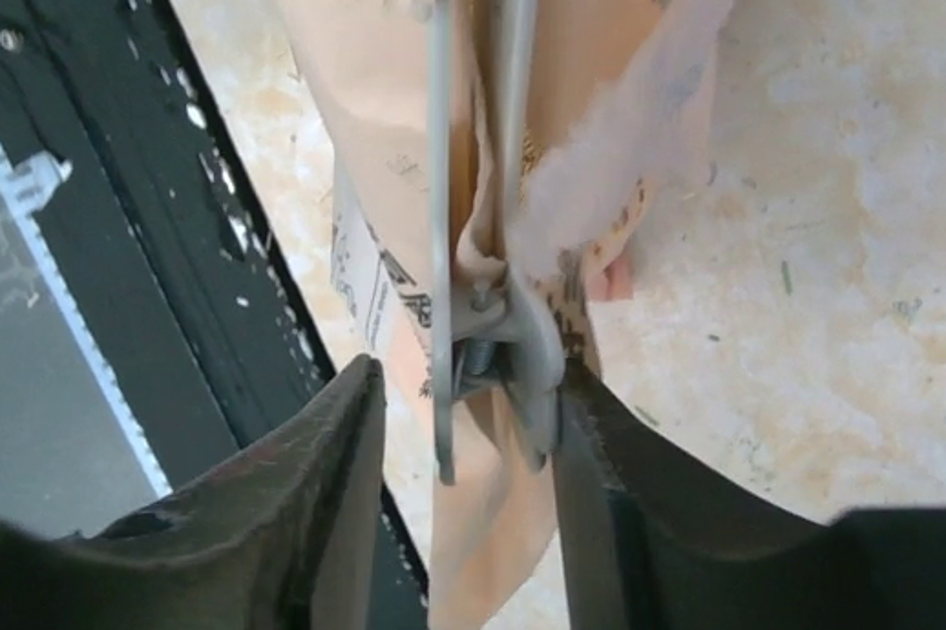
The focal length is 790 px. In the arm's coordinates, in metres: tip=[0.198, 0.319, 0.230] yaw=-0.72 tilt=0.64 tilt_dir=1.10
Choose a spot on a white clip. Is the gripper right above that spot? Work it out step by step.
White clip: at (492, 324)
Going straight down, the gripper lands at: (474, 369)
Error right in the image ≈ 0.006 m
Error up in the image ≈ 0.014 m
Image right, in the arm's axes = (cos(yaw), sin(yaw)) = (cos(-0.72), sin(-0.72)) = (0.752, -0.659)
Image up, in the arm's axes = (-sin(yaw), cos(yaw)) = (0.659, 0.752)
Move = error right × image right + error up × image up = 0.006 × (0.752, -0.659) + 0.014 × (0.659, 0.752) = (0.014, 0.007) m
New position = tip + move = (0.198, 0.319) + (0.014, 0.007) = (0.212, 0.326) m
Length of the move = √(0.014² + 0.007²) = 0.016 m
Lined up (within 0.02 m)? 0.016 < 0.02, so yes
